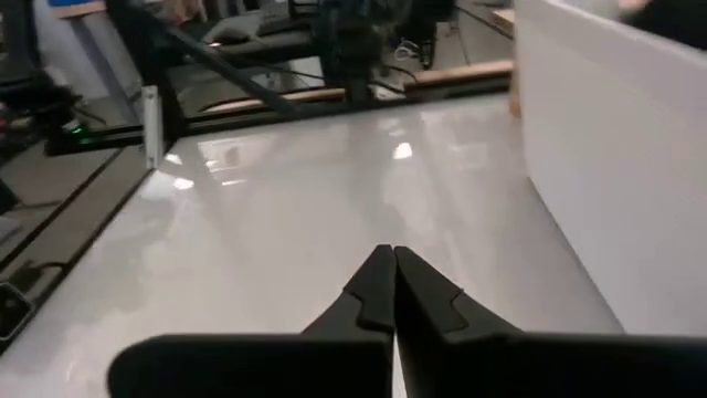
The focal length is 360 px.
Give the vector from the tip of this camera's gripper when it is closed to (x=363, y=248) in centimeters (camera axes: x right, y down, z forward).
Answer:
(0.0, 3.7, 31.0)

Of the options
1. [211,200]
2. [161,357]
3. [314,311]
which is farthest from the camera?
[211,200]

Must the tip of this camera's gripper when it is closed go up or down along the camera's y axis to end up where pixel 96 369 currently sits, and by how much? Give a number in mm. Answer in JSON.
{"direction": "down", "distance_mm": 142}

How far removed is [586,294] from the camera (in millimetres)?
324

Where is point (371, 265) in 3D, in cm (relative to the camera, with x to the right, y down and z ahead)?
(0.4, 1.6, 8.7)

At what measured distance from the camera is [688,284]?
195 mm

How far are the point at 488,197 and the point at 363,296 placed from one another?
42.7 cm

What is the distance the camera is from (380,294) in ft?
0.238

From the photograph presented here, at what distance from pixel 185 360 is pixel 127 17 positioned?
768 millimetres

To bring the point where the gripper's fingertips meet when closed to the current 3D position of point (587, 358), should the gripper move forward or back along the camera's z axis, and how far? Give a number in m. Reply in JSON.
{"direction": "back", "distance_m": 0.074}

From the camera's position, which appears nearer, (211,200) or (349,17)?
(349,17)

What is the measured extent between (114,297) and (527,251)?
1.528 ft

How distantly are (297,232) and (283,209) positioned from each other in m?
0.061

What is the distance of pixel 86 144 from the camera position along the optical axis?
727 mm

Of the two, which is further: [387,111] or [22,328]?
[387,111]

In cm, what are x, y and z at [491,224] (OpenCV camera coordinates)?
(15.9, 2.9, 41.9)

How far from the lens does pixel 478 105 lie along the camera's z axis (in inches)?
27.45

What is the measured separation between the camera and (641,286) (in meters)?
0.243

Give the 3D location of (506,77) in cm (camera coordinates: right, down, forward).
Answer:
(30.8, -24.9, 72.4)

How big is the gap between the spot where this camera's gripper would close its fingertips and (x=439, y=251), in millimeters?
301

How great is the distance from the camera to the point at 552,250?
1.223ft

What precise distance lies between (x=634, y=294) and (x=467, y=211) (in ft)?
0.679

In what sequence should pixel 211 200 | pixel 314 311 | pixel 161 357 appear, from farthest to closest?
pixel 211 200
pixel 314 311
pixel 161 357

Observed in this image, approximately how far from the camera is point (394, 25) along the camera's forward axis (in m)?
0.393

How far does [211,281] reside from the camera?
16.17 inches

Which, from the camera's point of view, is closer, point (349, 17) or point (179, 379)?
point (179, 379)

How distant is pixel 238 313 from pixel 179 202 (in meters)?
0.276
